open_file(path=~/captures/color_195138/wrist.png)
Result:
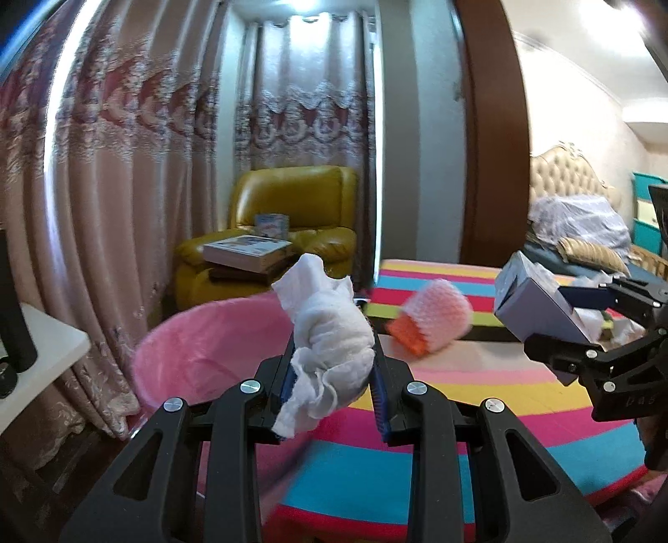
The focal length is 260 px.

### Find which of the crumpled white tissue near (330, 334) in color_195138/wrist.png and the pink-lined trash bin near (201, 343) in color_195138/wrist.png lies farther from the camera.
the pink-lined trash bin

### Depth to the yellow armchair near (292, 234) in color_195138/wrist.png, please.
1.50 meters

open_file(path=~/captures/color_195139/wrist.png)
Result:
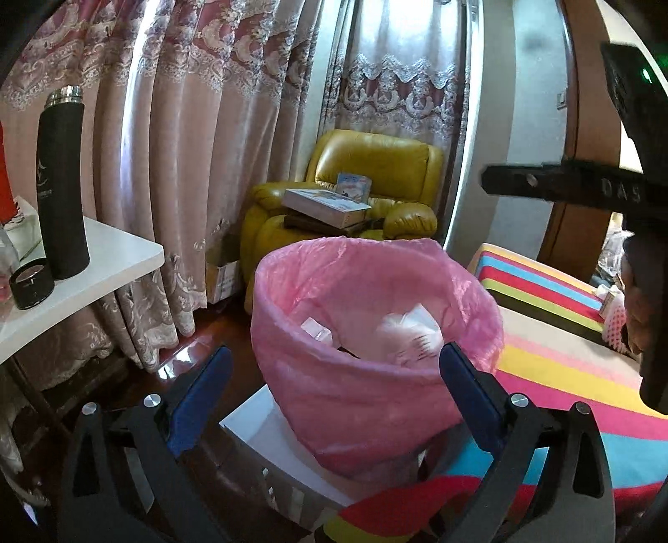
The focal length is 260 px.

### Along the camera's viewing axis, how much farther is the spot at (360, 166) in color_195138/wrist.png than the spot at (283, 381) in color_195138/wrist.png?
1.62 meters

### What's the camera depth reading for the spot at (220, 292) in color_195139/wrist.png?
1.14 meters

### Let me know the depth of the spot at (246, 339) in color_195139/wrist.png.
1.07 meters

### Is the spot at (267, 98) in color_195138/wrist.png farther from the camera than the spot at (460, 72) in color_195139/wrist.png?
yes

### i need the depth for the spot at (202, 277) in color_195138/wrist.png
1.05 meters

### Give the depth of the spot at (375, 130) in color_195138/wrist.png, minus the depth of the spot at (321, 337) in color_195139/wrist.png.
1.29 meters

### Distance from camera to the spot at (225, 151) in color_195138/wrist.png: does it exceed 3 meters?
no

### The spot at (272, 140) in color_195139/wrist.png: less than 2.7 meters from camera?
yes

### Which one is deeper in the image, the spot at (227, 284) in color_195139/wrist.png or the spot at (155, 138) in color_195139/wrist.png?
the spot at (227, 284) in color_195139/wrist.png

